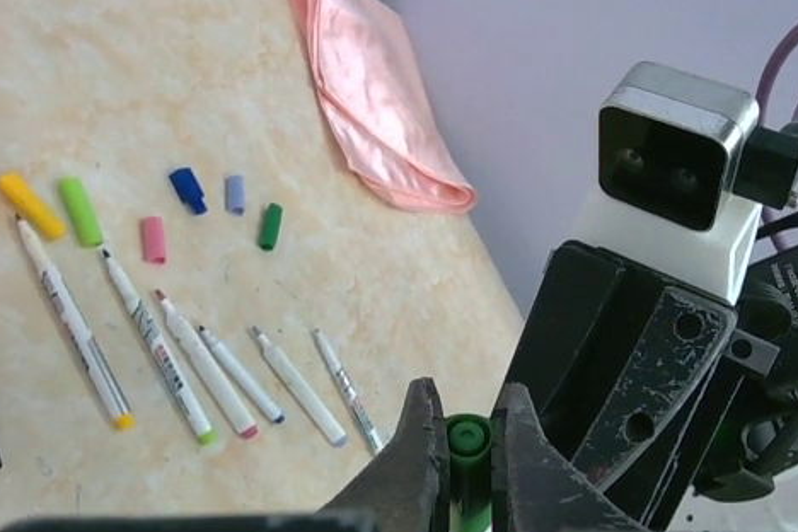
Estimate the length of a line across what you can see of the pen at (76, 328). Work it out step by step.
True span ≈ 12.9 cm
Edge pixels: (21, 219), (127, 427)
Span in pixels = sqrt((127 - 21)^2 + (427 - 219)^2) = 233 px
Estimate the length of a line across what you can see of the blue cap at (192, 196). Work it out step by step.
True span ≈ 3.5 cm
Edge pixels: (177, 169), (202, 214)
Span in pixels = sqrt((202 - 177)^2 + (214 - 169)^2) = 51 px
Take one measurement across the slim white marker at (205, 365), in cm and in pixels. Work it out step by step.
True span ≈ 11.2 cm
Edge pixels: (155, 290), (252, 435)
Span in pixels = sqrt((252 - 155)^2 + (435 - 290)^2) = 174 px
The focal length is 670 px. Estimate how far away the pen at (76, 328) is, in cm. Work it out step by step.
Depth = focal length * true span / span in pixels = 670 * 12.9 / 233 = 37.1 cm
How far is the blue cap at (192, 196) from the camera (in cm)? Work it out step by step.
Depth = focal length * true span / span in pixels = 670 * 3.5 / 51 = 46.0 cm
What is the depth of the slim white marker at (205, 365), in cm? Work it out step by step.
Depth = focal length * true span / span in pixels = 670 * 11.2 / 174 = 43.1 cm
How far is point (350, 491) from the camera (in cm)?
8.7
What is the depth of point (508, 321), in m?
0.847
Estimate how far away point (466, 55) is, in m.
0.853
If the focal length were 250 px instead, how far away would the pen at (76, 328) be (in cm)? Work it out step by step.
Depth = focal length * true span / span in pixels = 250 * 12.9 / 233 = 13.8 cm
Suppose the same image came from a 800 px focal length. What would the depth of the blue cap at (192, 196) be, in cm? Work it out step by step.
Depth = focal length * true span / span in pixels = 800 * 3.5 / 51 = 54.9 cm
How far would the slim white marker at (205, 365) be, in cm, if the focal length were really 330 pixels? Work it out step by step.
Depth = focal length * true span / span in pixels = 330 * 11.2 / 174 = 21.2 cm
